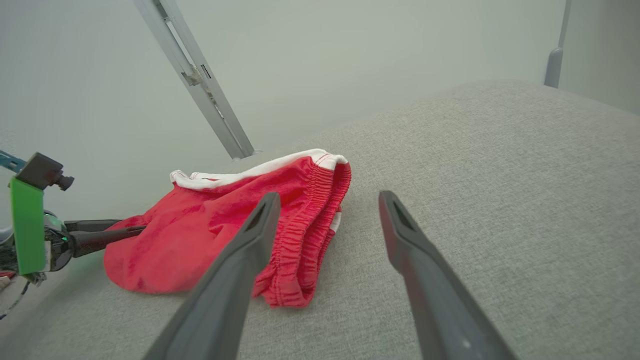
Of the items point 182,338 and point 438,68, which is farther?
point 438,68

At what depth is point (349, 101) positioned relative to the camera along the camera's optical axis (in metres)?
0.704

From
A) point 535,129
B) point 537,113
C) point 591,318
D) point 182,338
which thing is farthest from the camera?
point 537,113

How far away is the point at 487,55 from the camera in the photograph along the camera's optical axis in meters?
0.678

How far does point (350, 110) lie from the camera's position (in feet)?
2.358

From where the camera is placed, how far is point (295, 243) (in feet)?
0.526

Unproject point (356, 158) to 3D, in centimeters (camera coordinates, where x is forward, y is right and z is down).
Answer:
(30.6, 4.5, -2.5)

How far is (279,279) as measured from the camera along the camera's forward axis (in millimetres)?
158

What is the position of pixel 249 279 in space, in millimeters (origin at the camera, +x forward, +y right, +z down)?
(76, -21, 31)

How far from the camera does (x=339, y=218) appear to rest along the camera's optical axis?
8.44 inches

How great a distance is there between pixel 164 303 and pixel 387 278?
19.4cm

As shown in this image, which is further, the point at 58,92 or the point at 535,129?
the point at 58,92

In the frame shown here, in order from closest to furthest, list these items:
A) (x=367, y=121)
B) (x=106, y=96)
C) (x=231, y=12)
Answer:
(x=367, y=121) → (x=231, y=12) → (x=106, y=96)

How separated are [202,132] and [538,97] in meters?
0.731

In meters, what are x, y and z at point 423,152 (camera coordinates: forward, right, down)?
(0.274, 0.115, -0.029)

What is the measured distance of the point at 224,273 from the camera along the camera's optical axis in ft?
0.224

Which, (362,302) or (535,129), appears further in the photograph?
(535,129)

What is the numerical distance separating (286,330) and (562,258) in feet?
0.613

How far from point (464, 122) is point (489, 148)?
0.207ft

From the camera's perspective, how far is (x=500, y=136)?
0.260 m

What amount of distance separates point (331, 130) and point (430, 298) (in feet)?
1.165

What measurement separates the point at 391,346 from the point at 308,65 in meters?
0.636

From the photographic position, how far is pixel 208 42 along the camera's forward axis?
0.583 metres
